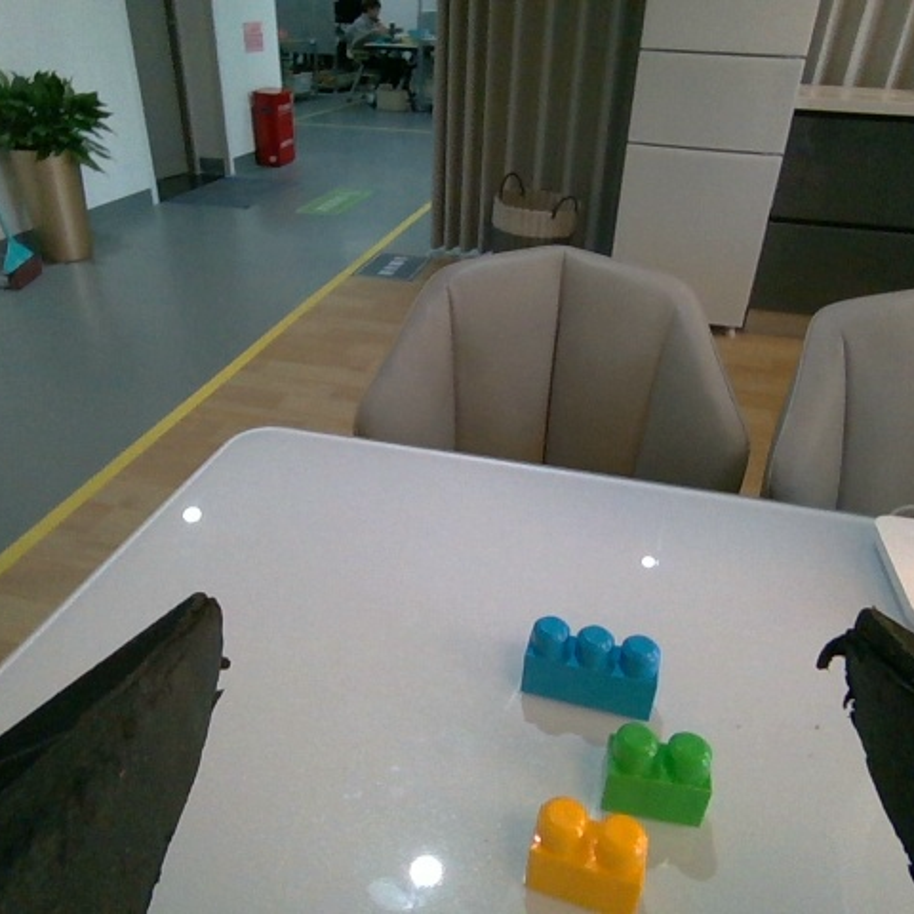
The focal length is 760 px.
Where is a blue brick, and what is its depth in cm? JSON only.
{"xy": [589, 671], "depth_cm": 53.5}
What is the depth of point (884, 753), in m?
0.088
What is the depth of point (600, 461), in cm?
95.4
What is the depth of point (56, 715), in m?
0.074
